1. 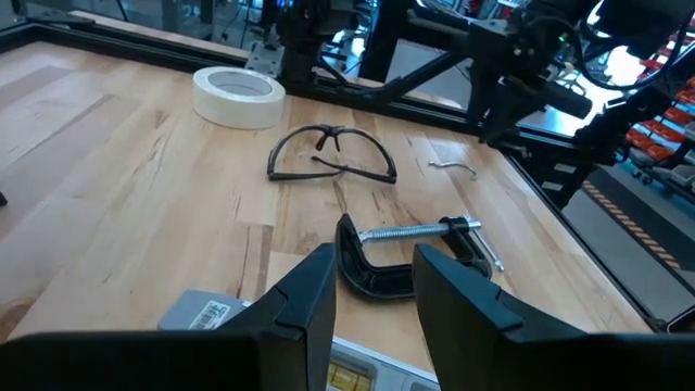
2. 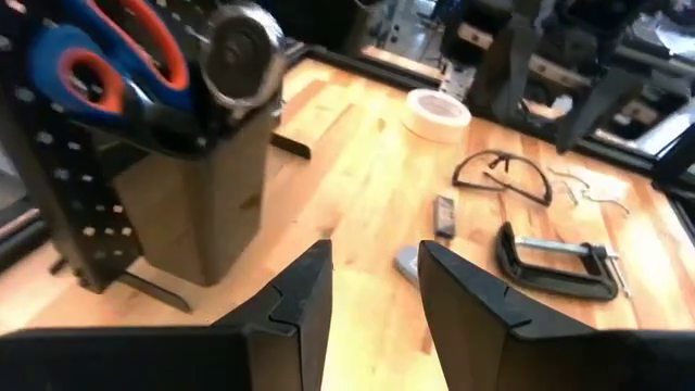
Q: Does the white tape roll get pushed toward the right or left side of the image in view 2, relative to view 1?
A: Right
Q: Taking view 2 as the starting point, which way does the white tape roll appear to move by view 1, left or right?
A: Left
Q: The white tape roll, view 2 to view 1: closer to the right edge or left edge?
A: Left edge
